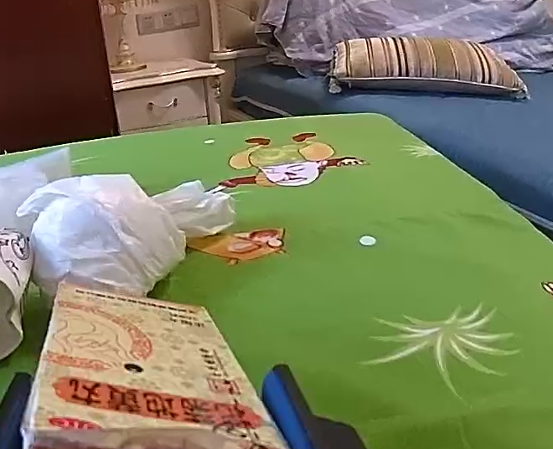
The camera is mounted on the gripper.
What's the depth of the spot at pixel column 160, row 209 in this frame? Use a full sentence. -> In this image, the depth of the spot at pixel column 160, row 209 is roughly 27 centimetres.
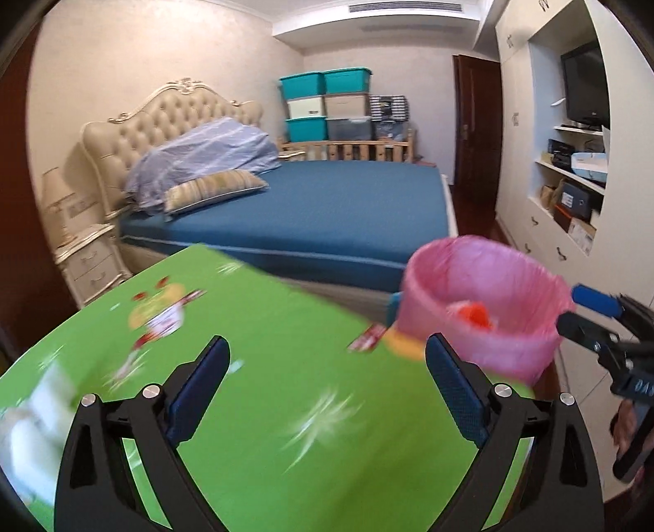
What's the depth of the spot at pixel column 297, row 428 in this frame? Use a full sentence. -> In this image, the depth of the spot at pixel column 297, row 428 is roughly 17 centimetres.
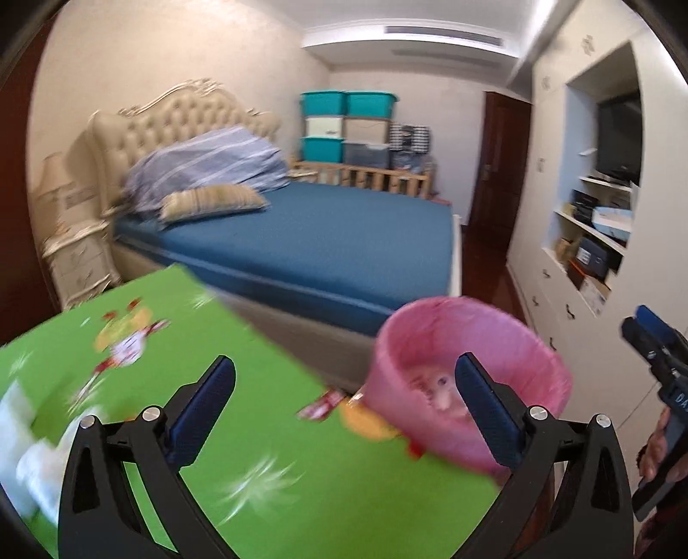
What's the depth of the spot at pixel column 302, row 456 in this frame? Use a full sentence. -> In this image, the depth of the spot at pixel column 302, row 456 is roughly 18 centimetres.
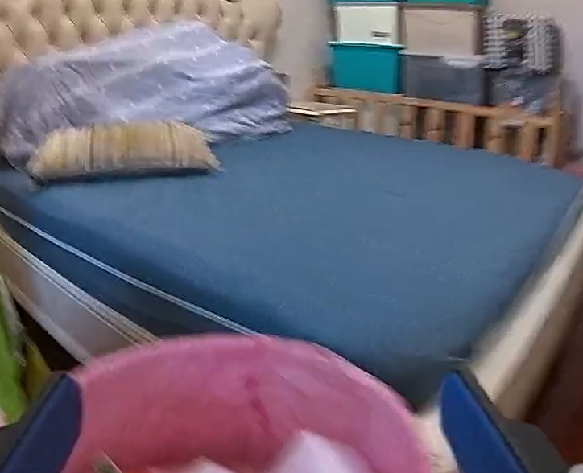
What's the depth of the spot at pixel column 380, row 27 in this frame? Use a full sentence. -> In this image, the depth of the spot at pixel column 380, row 27 is roughly 314 centimetres.
